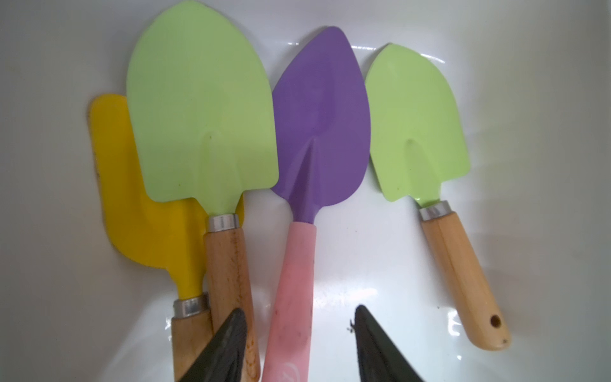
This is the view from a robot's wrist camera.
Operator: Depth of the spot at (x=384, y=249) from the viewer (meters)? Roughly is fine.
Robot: 0.15 m
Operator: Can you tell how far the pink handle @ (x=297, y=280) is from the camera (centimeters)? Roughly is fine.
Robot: 12 cm
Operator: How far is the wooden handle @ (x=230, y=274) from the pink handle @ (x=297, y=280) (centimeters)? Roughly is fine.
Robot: 4 cm
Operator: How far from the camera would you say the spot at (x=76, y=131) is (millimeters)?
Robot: 90 mm
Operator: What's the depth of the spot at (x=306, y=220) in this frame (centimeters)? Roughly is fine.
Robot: 13 cm
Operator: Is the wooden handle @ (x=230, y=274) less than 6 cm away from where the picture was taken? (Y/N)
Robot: N
